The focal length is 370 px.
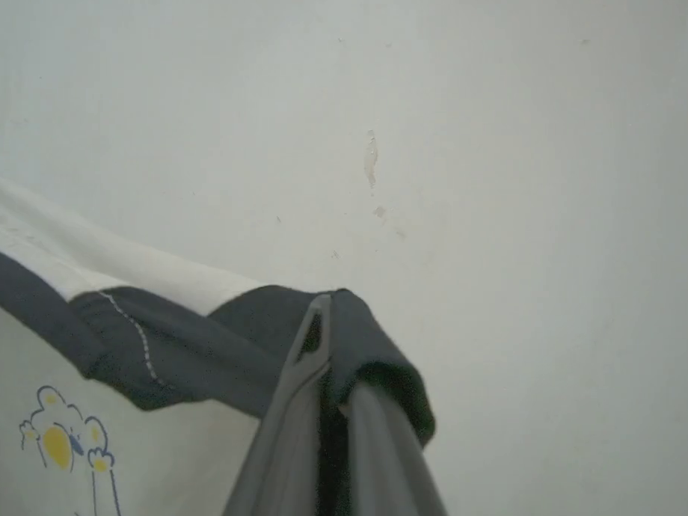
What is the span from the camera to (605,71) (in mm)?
434

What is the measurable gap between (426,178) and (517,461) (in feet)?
1.357

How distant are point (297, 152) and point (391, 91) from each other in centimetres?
16.0

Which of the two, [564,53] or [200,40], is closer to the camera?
[564,53]

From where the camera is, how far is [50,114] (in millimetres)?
586

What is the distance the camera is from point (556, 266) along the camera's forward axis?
481 millimetres

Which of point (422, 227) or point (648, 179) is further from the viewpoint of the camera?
point (422, 227)

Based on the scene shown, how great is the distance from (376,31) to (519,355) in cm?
48.8

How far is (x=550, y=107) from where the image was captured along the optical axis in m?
0.468

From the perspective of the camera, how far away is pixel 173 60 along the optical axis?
21.66 inches

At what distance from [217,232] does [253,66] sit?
0.793 ft

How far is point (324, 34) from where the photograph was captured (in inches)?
19.87

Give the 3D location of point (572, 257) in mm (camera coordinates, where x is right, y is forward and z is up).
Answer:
(292, 474, 0)

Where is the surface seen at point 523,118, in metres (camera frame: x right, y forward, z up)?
(0.234, 0.483, 0.182)

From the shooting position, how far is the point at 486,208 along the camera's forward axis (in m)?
0.510

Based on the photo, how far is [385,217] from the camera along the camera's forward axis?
1.831ft

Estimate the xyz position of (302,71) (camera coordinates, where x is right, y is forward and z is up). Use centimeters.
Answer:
(-5.8, 50.8, 25.8)

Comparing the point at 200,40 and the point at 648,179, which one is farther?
the point at 200,40

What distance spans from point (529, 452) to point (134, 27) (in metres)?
0.855

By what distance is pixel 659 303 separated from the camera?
43.8 centimetres

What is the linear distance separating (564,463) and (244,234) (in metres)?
0.531
